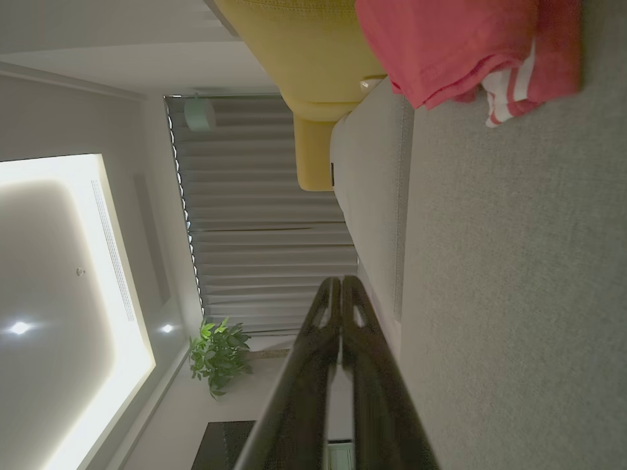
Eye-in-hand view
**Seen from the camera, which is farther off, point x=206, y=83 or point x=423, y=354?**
point x=206, y=83

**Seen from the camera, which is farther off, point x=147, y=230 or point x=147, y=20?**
point x=147, y=230

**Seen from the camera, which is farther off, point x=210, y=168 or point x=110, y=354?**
point x=210, y=168

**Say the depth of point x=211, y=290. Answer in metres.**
4.26

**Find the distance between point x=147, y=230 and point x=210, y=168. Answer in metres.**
0.99

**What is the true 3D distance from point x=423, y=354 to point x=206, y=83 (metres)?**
3.14

